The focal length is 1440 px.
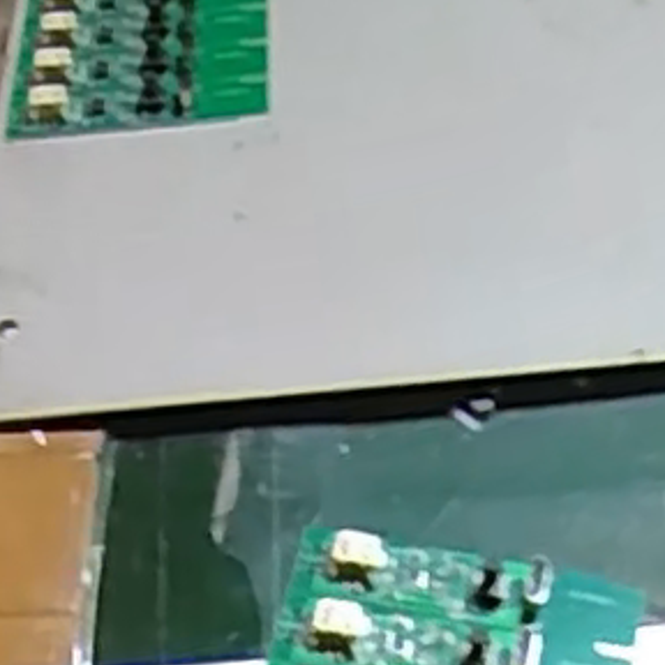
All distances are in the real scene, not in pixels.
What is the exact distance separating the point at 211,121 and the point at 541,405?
10.6cm

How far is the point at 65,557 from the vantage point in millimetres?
269

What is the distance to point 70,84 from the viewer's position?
34.2 cm

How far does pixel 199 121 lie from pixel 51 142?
34 mm

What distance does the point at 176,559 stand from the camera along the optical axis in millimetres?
270

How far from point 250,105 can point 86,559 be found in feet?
0.389

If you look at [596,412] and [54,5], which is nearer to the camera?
[596,412]

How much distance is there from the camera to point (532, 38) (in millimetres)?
348

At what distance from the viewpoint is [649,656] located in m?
0.249

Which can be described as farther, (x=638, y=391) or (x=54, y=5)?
(x=54, y=5)

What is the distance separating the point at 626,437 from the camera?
0.276 m

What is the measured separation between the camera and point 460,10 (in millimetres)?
352

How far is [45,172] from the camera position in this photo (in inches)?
13.31

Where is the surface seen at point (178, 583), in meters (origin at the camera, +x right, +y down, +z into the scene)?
(-0.028, 0.046, 0.267)

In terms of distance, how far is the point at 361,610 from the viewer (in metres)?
0.254

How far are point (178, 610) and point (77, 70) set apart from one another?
0.144 meters

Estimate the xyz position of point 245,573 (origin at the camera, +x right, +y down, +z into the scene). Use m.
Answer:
(-0.016, 0.044, 0.266)

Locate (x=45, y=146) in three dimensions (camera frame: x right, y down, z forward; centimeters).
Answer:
(-6.6, -4.3, 33.4)

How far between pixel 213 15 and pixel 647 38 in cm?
10.7

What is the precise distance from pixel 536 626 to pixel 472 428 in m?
0.048
